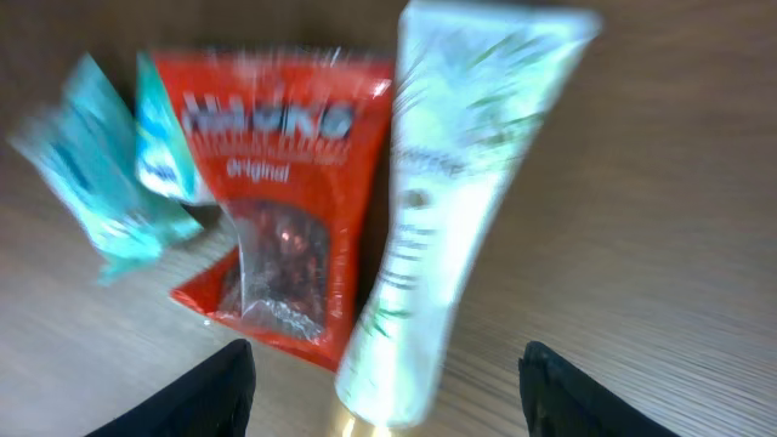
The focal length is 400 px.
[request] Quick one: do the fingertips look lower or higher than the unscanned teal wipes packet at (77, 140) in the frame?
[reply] lower
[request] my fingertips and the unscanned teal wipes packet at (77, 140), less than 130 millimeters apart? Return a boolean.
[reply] false
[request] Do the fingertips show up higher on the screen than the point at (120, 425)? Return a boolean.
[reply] true
